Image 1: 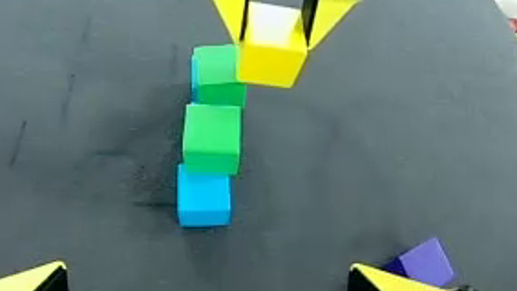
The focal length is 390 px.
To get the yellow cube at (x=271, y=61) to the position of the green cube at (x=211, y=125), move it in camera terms 3 centimetres left, 3 centimetres down and 2 centimetres forward.
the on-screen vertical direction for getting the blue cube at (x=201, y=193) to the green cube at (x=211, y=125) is up
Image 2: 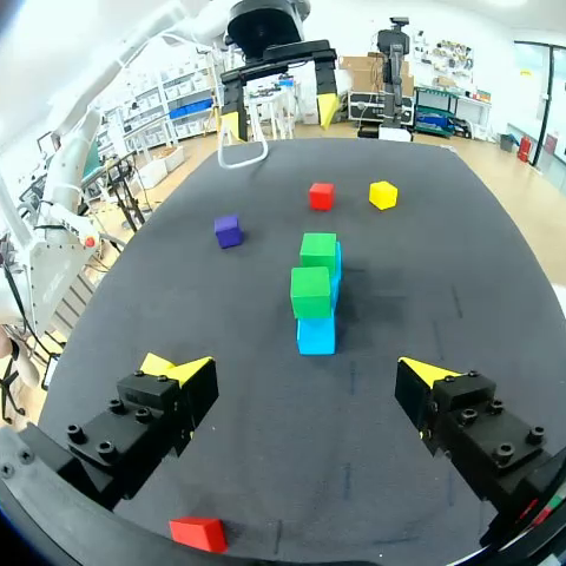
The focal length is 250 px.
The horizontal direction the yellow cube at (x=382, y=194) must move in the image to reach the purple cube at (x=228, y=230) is left.
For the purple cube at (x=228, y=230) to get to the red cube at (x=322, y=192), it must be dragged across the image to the right.
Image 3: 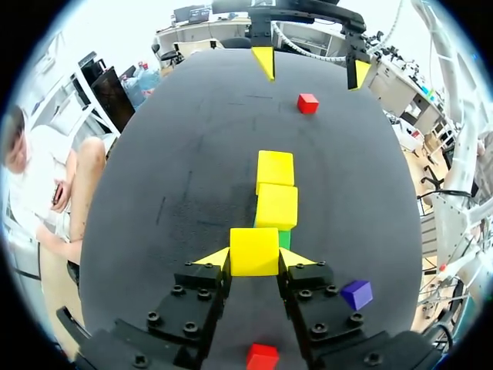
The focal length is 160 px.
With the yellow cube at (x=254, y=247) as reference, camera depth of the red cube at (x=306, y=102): farther.
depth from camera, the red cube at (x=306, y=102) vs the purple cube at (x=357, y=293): farther
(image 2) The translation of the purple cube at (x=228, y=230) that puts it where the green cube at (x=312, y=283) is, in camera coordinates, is 11 centimetres right, 6 centimetres down and 11 centimetres back.
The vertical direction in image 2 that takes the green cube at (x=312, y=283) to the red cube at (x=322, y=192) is up.
